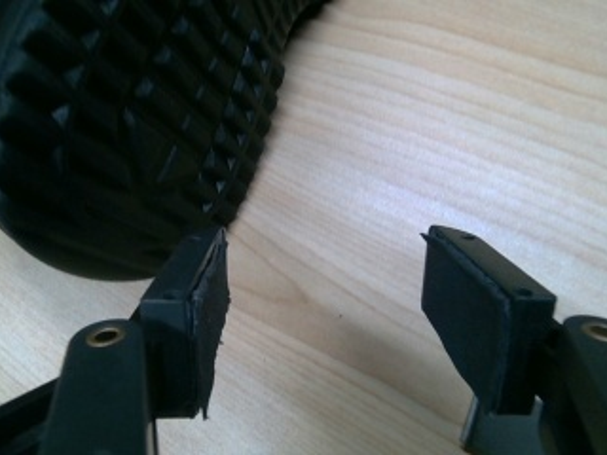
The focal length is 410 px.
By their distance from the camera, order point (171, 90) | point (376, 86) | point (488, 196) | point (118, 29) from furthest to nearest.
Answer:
point (376, 86) > point (488, 196) > point (171, 90) > point (118, 29)

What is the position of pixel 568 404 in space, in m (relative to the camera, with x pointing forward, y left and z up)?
(0.064, -0.041, -0.027)

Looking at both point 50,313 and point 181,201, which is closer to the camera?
point 181,201

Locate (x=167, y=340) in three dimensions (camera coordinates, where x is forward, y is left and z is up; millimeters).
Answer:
(68, 23, -19)

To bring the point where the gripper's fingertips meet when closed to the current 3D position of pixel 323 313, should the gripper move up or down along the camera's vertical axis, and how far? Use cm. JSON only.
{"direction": "down", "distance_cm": 2.3}

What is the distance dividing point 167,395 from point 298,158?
113 mm

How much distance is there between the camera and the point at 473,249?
87mm

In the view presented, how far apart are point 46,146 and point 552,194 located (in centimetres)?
15.7

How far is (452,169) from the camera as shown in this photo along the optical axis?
6.12 inches

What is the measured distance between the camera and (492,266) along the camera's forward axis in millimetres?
79

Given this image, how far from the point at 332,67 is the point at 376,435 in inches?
5.63

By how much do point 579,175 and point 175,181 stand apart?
140 millimetres

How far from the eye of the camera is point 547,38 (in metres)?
0.171

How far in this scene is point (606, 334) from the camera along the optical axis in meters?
0.068

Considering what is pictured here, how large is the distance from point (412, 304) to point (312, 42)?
0.122 metres

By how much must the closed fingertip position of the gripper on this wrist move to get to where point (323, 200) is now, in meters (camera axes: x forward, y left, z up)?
(0.044, -0.002, 0.017)

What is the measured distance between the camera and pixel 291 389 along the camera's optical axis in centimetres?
13.5

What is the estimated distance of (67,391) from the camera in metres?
0.053

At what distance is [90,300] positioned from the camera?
152mm

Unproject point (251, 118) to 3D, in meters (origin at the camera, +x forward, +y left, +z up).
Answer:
(0.148, 0.019, 0.039)

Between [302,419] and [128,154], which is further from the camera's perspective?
[302,419]

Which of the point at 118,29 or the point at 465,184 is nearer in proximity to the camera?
the point at 118,29

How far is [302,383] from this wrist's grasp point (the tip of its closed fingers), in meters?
0.050

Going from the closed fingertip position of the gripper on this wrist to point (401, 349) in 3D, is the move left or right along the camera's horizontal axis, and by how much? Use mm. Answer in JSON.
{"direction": "right", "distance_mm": 26}

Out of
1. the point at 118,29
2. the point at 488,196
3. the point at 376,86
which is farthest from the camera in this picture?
the point at 376,86

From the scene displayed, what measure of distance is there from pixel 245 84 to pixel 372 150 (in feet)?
0.180

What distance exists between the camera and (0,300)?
156 mm
